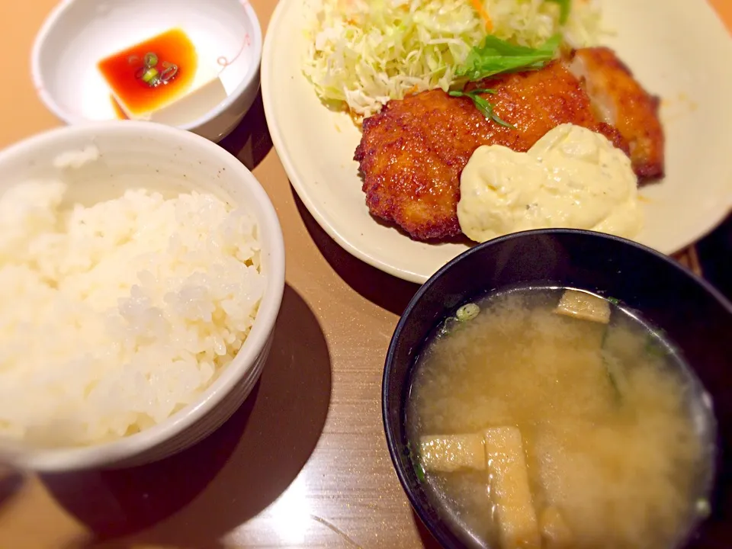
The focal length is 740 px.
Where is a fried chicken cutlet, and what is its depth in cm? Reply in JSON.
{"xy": [453, 133], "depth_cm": 33.7}
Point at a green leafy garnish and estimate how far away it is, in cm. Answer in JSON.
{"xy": [505, 57], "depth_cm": 35.9}
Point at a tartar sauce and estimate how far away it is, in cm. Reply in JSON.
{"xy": [550, 187], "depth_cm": 31.2}
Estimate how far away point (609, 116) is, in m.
0.35
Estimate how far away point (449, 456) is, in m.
0.26
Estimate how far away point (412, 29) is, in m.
0.38
